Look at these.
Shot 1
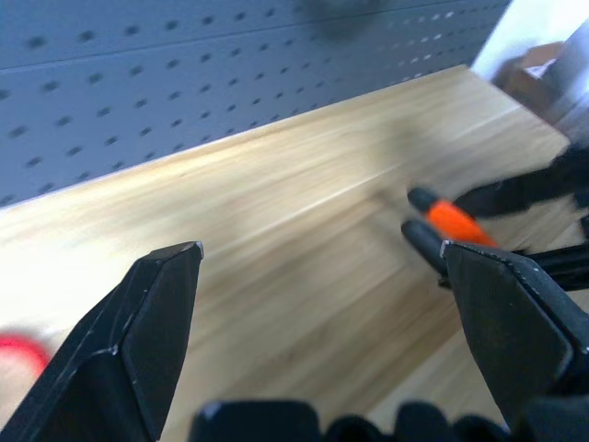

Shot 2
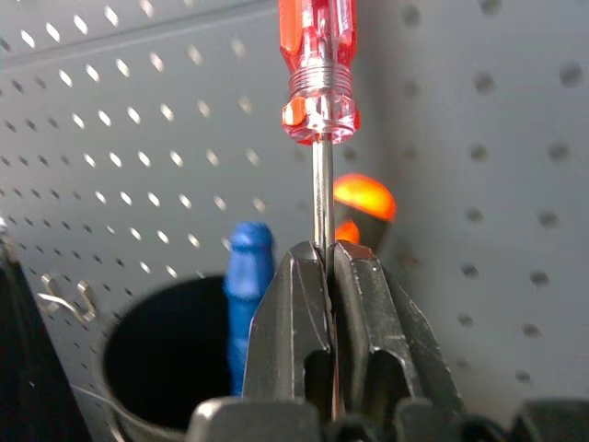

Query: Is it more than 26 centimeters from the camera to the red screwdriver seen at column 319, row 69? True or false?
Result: False.
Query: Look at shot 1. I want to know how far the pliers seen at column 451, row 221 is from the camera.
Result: 23.9 centimeters.
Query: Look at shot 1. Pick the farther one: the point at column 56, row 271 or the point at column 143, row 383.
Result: The point at column 56, row 271.
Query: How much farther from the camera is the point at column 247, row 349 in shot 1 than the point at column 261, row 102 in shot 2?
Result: 4.9 centimeters.
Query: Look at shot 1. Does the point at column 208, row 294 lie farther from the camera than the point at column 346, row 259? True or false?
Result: False.
